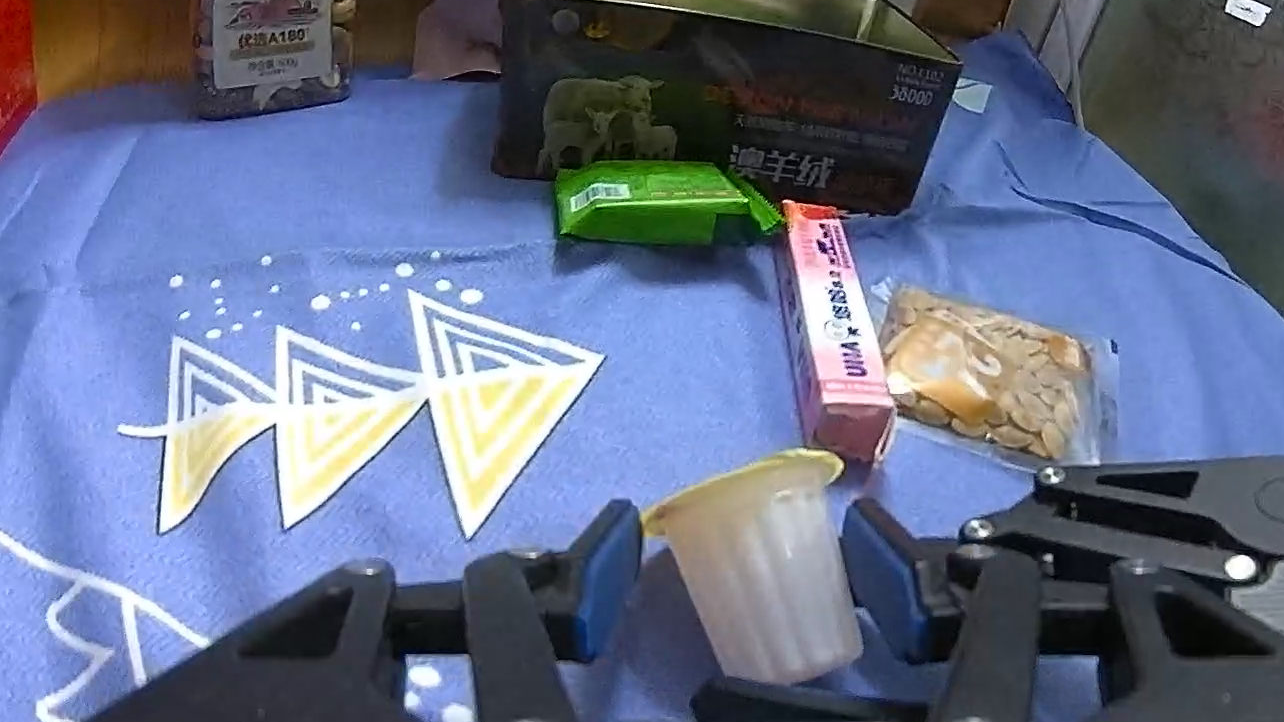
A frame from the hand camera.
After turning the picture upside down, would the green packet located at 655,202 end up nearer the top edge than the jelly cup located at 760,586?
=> No
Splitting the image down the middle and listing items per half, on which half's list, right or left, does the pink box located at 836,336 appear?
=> Right
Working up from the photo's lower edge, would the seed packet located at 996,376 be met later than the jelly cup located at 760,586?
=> Yes
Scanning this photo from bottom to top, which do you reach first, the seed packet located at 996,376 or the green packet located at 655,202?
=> The seed packet
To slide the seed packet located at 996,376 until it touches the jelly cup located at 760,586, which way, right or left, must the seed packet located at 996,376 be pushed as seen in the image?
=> Left
